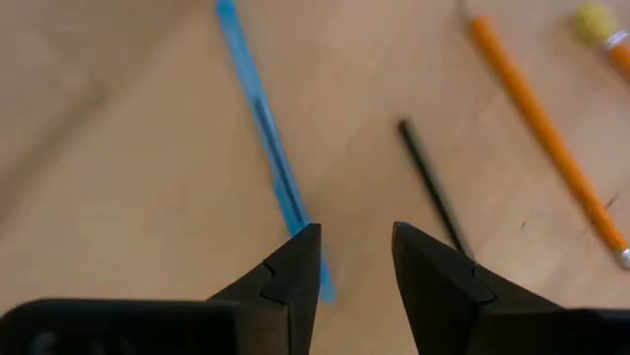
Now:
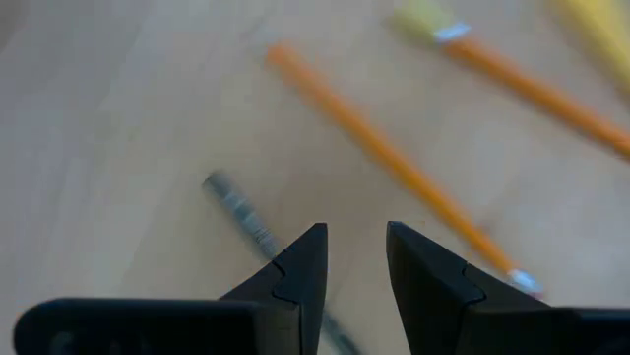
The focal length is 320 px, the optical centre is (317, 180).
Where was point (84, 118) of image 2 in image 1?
[301, 38]
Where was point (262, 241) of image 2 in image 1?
[429, 184]
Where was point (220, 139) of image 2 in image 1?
[412, 86]
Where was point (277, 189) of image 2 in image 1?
[449, 141]
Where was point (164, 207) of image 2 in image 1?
[355, 137]
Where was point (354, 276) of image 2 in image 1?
[494, 230]
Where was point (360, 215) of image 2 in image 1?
[508, 178]
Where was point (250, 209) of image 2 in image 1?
[425, 154]
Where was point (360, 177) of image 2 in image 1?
[514, 146]
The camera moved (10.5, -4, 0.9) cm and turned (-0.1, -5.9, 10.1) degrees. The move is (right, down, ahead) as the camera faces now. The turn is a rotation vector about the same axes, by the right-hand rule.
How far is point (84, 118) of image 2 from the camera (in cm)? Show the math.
In image 1: (301, 38)
Lens distortion: small
With the camera's turn undone = (301, 38) rotated by (0.1, 5.9, -10.1) degrees = (309, 40)
Disparity in x = 309 - 84 = 225 px
Pixels from centre = 309 - 317 = -8 px
Depth = (focal length × move right - pixels from centre × move ahead) / disparity = (320 × 10.5 - (-8) × 0.9) / 225 = (3360 - (-7.2)) / 225 = 3367.2 / 225 = 15.0 cm
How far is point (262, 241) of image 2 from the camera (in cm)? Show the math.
In image 1: (429, 184)
Lens distortion: small
With the camera's turn undone = (429, 184) rotated by (0.1, 5.9, -10.1) degrees = (466, 160)
Disparity in x = 466 - 262 = 204 px
Pixels from centre = 466 - 317 = 149 px
Depth = (focal length × move right - pixels from centre × move ahead) / disparity = (320 × 10.5 - 149 × 0.9) / 204 = (3360 - 134.1) / 204 = 3225.9 / 204 = 15.8 cm
